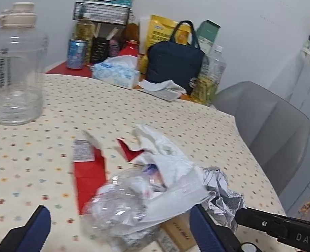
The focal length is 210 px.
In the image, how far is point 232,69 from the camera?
3.763 ft

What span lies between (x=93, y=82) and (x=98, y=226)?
0.504 m

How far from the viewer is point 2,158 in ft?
0.786

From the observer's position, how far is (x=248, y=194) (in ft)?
1.160

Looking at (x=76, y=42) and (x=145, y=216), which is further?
(x=76, y=42)

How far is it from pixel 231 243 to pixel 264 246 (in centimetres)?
25.6

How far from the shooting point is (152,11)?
0.976m

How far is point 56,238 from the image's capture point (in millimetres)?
173

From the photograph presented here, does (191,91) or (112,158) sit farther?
(191,91)

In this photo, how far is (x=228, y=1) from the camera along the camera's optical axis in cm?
96.4

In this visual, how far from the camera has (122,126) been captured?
0.427 metres

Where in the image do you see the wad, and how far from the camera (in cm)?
(223, 196), 21.8 cm

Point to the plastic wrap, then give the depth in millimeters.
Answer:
(119, 207), 187 millimeters

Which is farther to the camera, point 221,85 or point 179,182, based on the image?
point 221,85

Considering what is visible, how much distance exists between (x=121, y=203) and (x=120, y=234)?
0.104 feet

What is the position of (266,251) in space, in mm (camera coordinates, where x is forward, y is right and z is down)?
(239, 181, 177)

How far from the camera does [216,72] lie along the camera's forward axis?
71.1 centimetres

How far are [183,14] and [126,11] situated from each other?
324mm

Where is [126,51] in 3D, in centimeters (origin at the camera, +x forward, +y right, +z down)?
(74.4, -9.7, -28.5)

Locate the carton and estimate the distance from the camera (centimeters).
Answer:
[178, 235], 19.4 centimeters
